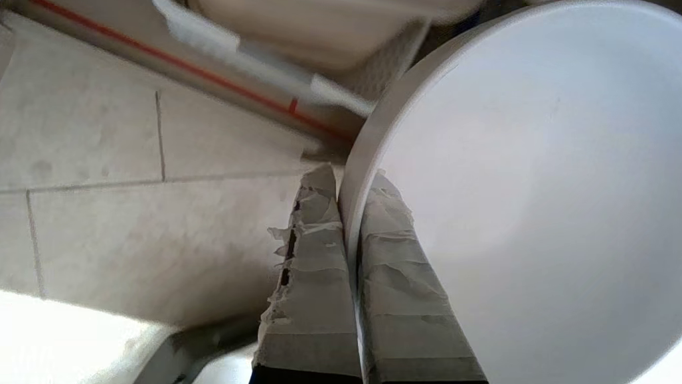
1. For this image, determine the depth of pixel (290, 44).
roughly 45 cm
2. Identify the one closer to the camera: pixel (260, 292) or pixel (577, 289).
pixel (577, 289)
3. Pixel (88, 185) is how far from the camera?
roughly 59 cm
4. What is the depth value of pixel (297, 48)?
roughly 46 cm
